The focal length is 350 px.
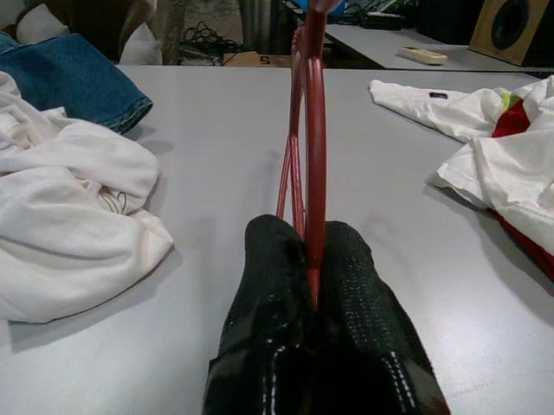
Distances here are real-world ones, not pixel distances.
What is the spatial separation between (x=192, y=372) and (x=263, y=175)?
8.03 inches

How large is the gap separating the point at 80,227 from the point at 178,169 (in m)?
0.14

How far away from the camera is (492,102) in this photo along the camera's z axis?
45.5 centimetres

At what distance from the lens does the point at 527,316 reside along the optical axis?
21.8 centimetres

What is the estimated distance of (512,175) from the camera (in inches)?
11.84

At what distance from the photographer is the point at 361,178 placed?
348mm

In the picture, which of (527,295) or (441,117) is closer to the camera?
(527,295)

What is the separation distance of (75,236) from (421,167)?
1.075ft

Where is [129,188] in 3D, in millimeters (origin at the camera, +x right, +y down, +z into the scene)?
(-108, -11, 261)

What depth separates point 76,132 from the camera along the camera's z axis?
0.29m

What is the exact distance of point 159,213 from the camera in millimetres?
284

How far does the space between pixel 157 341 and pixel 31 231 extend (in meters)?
0.09

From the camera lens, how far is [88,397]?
0.16 meters

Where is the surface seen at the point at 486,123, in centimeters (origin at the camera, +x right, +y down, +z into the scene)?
(27.0, -10.2, 44.7)

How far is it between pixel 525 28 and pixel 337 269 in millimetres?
991

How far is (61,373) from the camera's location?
0.562 ft

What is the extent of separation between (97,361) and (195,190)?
166 mm

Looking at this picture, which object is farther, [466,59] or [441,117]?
[466,59]

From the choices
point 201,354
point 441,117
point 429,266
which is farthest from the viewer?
point 441,117

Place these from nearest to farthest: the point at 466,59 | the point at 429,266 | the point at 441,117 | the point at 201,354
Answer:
the point at 201,354 → the point at 429,266 → the point at 441,117 → the point at 466,59

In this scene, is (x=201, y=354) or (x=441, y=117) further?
(x=441, y=117)

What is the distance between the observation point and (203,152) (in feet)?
1.24

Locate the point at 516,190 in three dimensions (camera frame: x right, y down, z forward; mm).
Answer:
(194, -10, 283)
